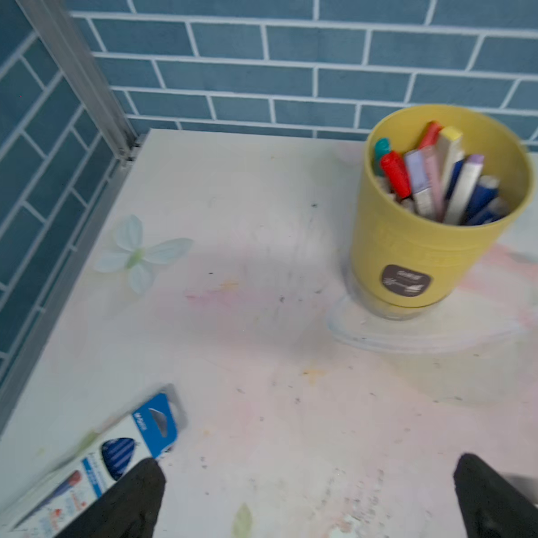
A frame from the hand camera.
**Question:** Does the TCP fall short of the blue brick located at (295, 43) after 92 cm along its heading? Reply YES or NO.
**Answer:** NO

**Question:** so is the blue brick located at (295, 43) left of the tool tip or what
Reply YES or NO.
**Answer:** YES

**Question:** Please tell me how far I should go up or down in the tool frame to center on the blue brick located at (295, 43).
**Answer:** 17.2 cm up

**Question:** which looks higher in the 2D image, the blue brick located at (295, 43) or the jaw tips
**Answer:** the blue brick located at (295, 43)

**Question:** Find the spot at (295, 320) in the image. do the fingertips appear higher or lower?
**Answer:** lower

